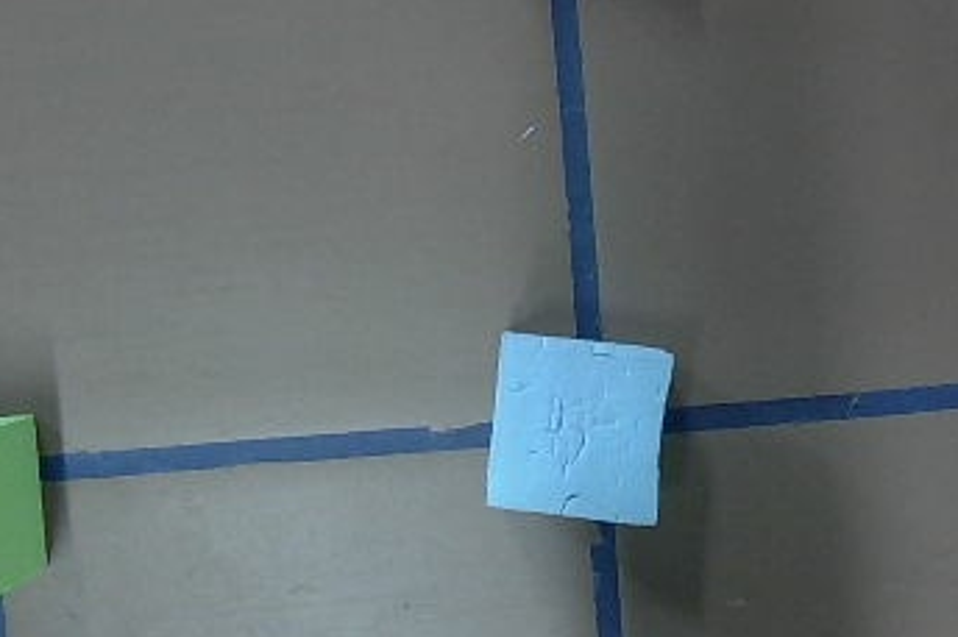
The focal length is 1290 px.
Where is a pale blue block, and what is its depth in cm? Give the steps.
Position in the image: (577, 404)
Opposite edges: (569, 515), (588, 340)
Apparent size = √((588 - 569)² + (515 - 340)²) = 176 px
True size ≈ 6.2 cm
Distance from the camera = focal length × true size / apparent size = 1290 × 6.2 / 176 = 45.4 cm
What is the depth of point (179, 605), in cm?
52.1
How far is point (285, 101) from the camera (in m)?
0.505
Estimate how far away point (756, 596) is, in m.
0.518
